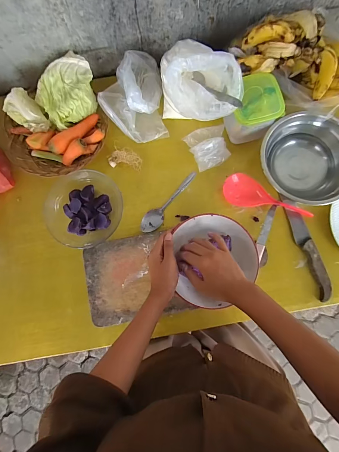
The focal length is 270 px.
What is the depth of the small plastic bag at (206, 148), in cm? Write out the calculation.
Opposite edges: (183, 141), (223, 125)
True size ~ 9.2 cm
Size in the image = sqrt((223 - 183)**2 + (141 - 125)**2) = 43 px
Depth = focal length * true size / size in the image = 270 * 9.2 / 43 = 57.8 cm
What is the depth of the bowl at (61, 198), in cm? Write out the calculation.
Opposite edges: (82, 169), (82, 248)
True size ~ 16.7 cm
Size in the image = 248 - 169 = 79 px
Depth = focal length * true size / size in the image = 270 * 16.7 / 79 = 57.1 cm
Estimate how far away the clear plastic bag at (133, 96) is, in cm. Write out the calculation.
Opposite edges: (136, 50), (136, 142)
True size ~ 20.0 cm
Size in the image = 142 - 50 = 92 px
Depth = focal length * true size / size in the image = 270 * 20.0 / 92 = 58.7 cm
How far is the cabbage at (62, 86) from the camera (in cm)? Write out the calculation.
Opposite edges: (49, 64), (84, 118)
True size ~ 13.5 cm
Size in the image = sqrt((84 - 49)**2 + (118 - 64)**2) = 64 px
Depth = focal length * true size / size in the image = 270 * 13.5 / 64 = 57.0 cm
